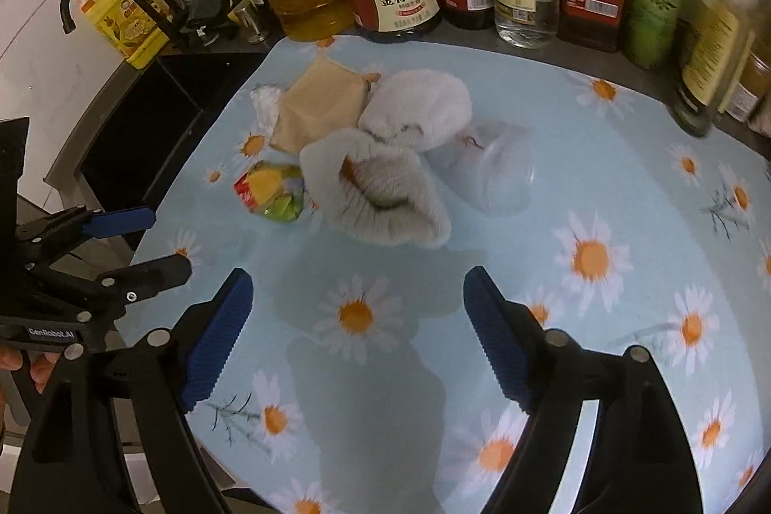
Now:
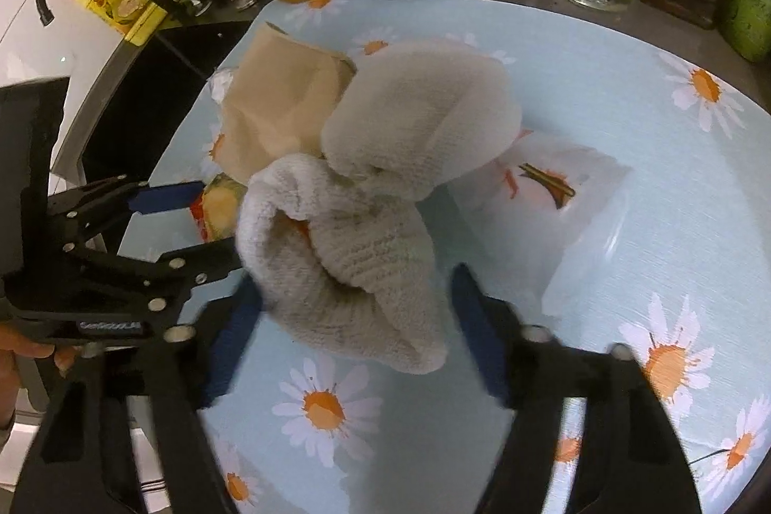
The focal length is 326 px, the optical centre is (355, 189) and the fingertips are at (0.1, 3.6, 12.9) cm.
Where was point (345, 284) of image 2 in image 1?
[386, 197]
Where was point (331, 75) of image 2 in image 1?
[359, 88]
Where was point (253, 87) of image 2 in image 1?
[305, 93]
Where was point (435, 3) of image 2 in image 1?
[414, 47]
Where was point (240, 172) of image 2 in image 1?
[294, 148]
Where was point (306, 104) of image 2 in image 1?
[339, 106]
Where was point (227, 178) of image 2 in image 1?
[266, 163]
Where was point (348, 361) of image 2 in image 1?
[374, 270]
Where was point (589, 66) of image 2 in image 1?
[518, 84]
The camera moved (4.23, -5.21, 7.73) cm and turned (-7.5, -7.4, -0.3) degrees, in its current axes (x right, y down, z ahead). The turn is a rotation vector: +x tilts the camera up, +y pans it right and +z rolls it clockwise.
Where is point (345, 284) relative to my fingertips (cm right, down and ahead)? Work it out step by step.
Match in image 1: (386, 197)
Lens distortion: small
With the camera's turn undone = (386, 197) rotated by (7.5, 7.4, 0.3) degrees = (430, 154)
Parallax in y = 154 − 284 = -130 px
Pixels from centre = 154 − 189 = -35 px
Depth = (focal length × move down − pixels from centre × move ahead) ÷ parallax = (326 × (-5.21) − (-35) × 7.73) ÷ (-130) = (-1698.46 − (-270.55)) ÷ (-130) = -1427.91 ÷ (-130) = 11.0 cm
Right of the camera = (x − centre x) × depth ÷ focal length = (345 − 355) × 11.0 ÷ 326 = -0.3 cm
Down from the camera = (y − centre y) × depth ÷ focal length = (284 − 189) × 11.0 ÷ 326 = 3.2 cm
Offset = (right, down, depth) − fingertips = (-0.3, 3.2, 11.0) − (0.1, 3.6, 12.9) = (-0.4, -0.4, -1.9) cm
If I closed now, would that point be between the fingertips? yes
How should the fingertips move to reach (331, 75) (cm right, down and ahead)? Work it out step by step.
Match in image 1: (359, 88)
Lens distortion: small
With the camera's turn undone = (359, 88) rotated by (7.5, 7.4, 0.3) degrees = (403, 38)
Parallax in x = 403 − 331 = 72 px
Pixels from centre = 403 − 355 = 48 px
Depth = (focal length × move right − pixels from centre × move ahead) ÷ parallax = (326 × 4.23 − 48 × 7.73) ÷ 72 = (1378.98 − 371.04) ÷ 72 = 1007.94 ÷ 72 = 14.0 cm
Right of the camera ≈ -1.1 cm
Down from the camera ≈ -5.1 cm
Offset = (right, down, depth) − fingertips = (-1.1, -5.1, 14.0) − (0.1, 3.6, 12.9) = (-1.2, -8.7, 1.1) cm
If I closed now, would that point be between the fingertips? no
